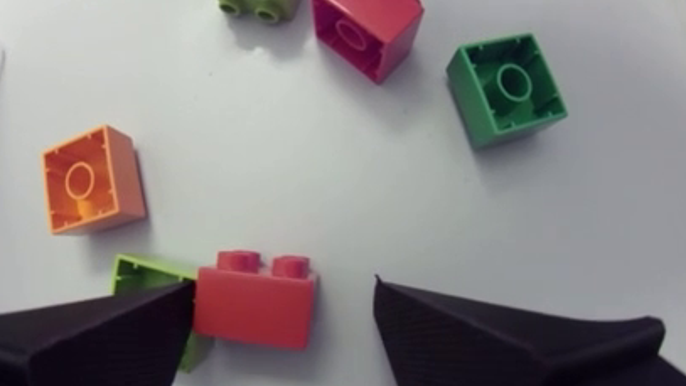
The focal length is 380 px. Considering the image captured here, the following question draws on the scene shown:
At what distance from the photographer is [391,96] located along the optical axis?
0.14m

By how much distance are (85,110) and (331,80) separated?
0.10m

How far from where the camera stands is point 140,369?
6.3cm

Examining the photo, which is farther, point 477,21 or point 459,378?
point 477,21

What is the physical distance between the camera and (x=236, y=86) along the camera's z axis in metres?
0.13

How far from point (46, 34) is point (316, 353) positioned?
194mm

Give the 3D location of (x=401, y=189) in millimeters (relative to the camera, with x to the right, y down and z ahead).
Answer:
(20, -1, 131)

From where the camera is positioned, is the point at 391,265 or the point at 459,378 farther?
the point at 391,265

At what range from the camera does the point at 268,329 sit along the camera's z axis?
0.10 meters

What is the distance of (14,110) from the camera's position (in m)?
0.13

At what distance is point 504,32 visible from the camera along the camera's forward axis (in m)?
0.14

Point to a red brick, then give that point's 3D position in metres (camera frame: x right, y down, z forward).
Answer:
[255, 302], at (-0.022, 0.029, 0.095)

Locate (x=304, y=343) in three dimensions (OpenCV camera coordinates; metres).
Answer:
(-0.009, 0.040, 0.096)

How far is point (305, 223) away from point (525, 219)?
80 millimetres

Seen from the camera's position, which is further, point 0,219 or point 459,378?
point 0,219

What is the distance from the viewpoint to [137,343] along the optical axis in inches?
2.47

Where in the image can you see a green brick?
(145, 275)

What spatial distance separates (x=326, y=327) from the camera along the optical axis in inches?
4.89

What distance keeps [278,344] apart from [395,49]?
95 mm
